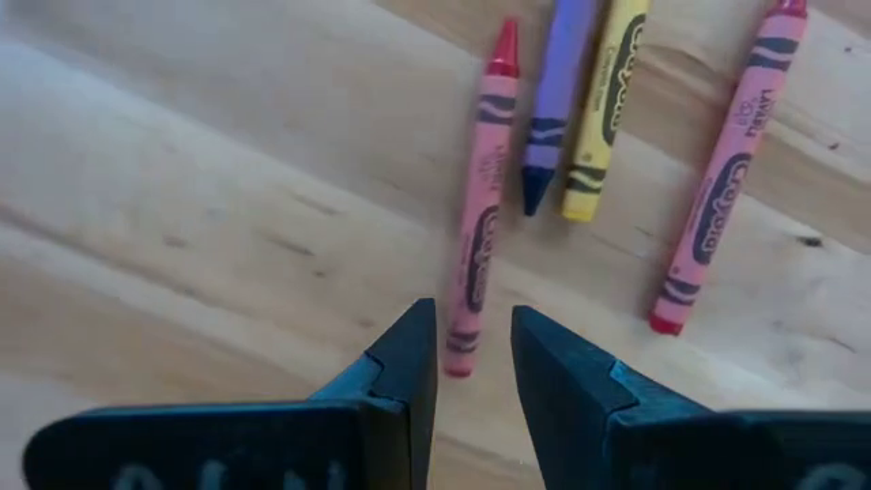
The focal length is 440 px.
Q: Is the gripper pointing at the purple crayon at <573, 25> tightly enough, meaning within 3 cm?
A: No
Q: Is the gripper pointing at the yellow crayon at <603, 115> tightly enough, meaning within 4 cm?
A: No
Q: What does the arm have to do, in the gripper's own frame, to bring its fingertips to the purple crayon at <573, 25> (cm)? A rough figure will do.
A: right: 2, then up: 7, then forward: 2
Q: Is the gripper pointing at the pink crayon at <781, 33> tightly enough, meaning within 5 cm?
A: No
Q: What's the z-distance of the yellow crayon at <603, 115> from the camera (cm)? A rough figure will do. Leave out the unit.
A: 10
